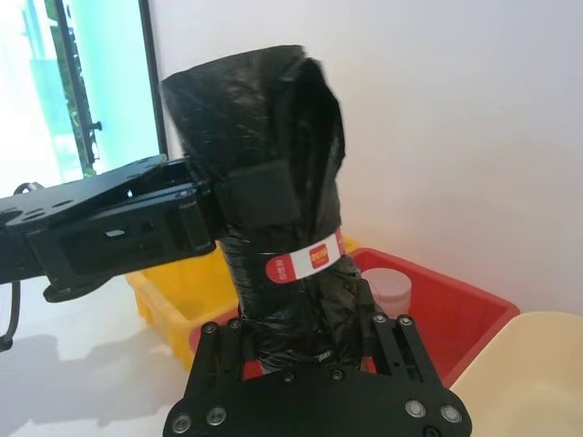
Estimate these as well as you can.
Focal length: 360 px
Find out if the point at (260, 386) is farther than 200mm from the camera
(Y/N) N
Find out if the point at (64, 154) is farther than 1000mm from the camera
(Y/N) Y
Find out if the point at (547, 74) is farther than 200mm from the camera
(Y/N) Y
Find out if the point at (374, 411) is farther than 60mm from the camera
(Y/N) Y
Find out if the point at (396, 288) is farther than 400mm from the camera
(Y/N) N
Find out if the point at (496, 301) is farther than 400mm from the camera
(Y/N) N
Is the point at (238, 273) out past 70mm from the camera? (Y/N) Y
